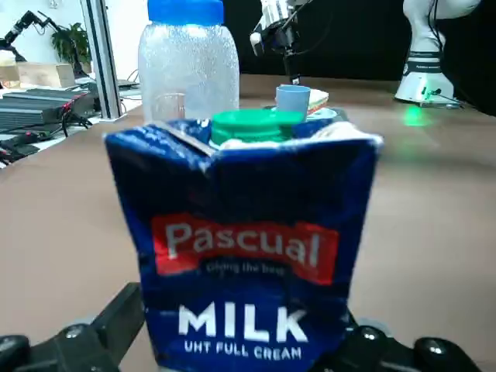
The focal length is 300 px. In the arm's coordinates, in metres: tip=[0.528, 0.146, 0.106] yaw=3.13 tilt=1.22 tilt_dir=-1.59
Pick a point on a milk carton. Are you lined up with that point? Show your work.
Milk carton: at (249, 249)
Spot straight below the gripper: (233, 287)
Gap right in the picture: about 0.010 m
Gap up in the picture: about -0.050 m (as if seen from straight overhead; perspective puts the point's pixel above the landing spot)
Picture right, in the arm's axes = (cos(yaw), sin(yaw)) = (cos(3.13), sin(3.13)) = (-1.000, 0.012)
Picture up, in the arm's axes = (-sin(yaw), cos(yaw)) = (-0.012, -1.000)
Move = gap right * picture right + gap up * picture up = 0.010 * (-1.000, 0.012) + (-0.050) * (-0.012, -1.000) = (-0.009, 0.050) m
New position = tip + move = (0.528, 0.146) + (-0.009, 0.050) = (0.519, 0.196) m
Length of the move = sqrt((-0.009)^2 + 0.050^2) = 0.051 m
Lined up (within 0.02 m)? 0.051 >= 0.02, so no
